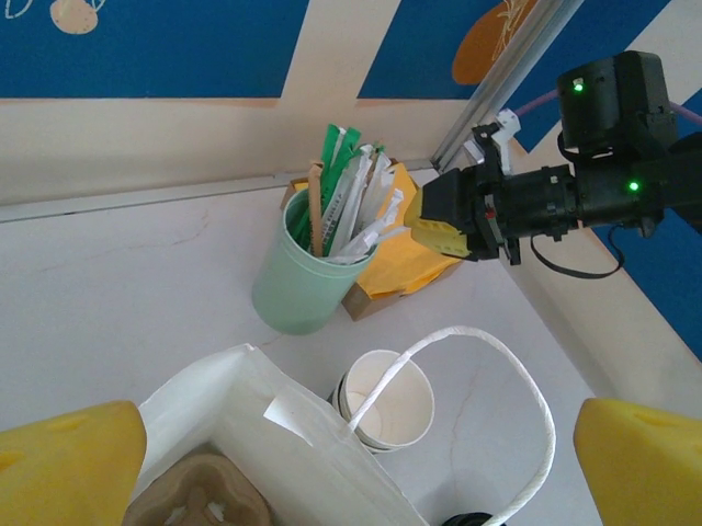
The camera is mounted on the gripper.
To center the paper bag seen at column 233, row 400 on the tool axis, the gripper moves 8.1 cm left and 13.4 cm down.
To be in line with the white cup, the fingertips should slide 4.6 cm right.
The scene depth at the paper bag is 28.5 cm.
